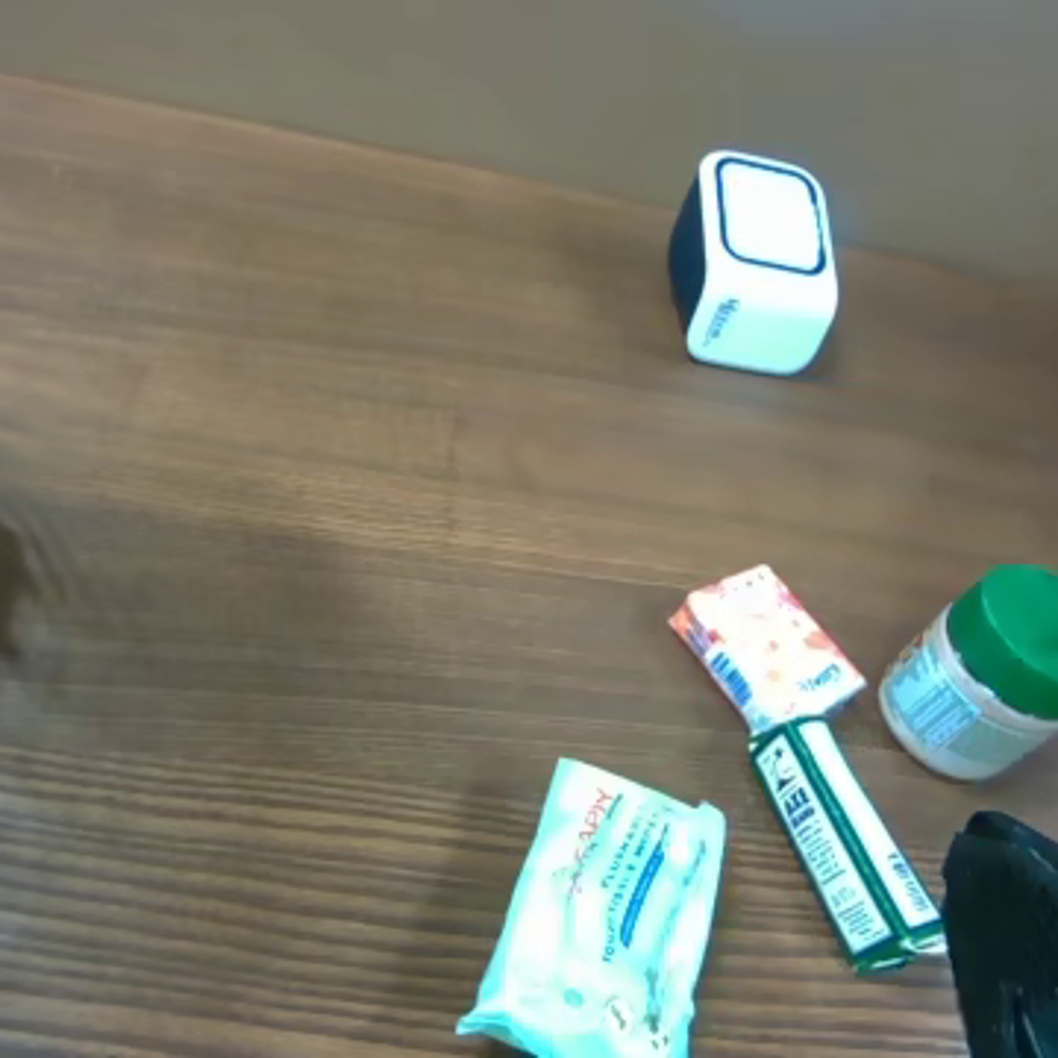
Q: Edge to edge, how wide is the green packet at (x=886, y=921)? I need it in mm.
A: 33 mm
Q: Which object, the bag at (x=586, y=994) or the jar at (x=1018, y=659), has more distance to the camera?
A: the jar
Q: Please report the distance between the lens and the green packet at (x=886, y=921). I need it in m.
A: 0.353 m
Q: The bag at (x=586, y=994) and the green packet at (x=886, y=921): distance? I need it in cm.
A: 12.6 cm
